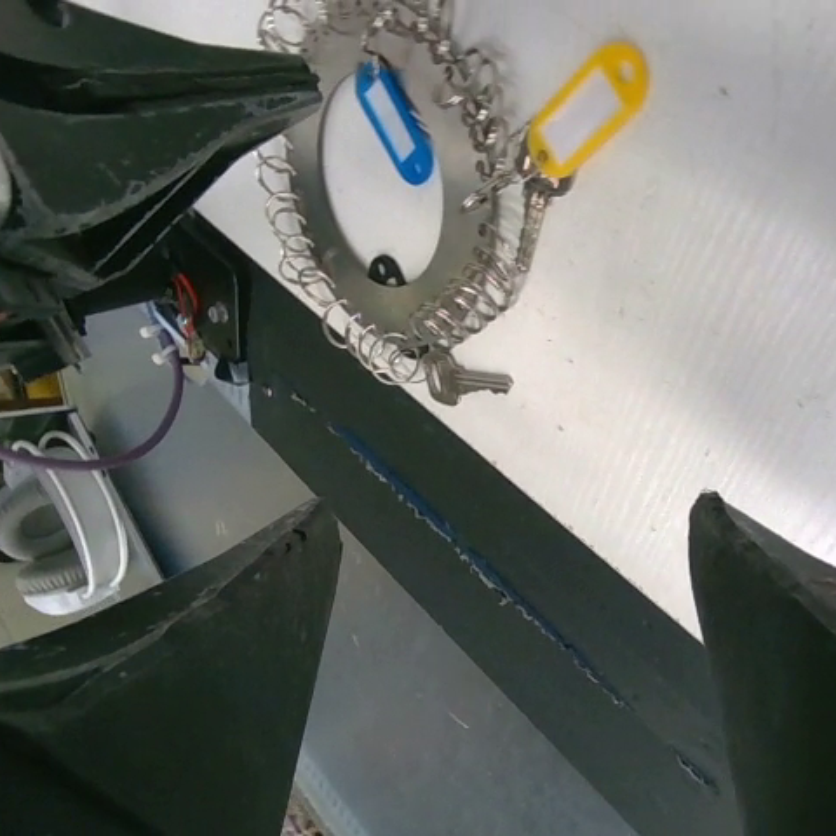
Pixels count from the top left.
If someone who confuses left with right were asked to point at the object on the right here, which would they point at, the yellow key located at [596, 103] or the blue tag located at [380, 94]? the blue tag
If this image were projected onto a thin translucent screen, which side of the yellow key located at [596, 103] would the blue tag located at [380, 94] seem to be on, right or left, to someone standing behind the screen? right
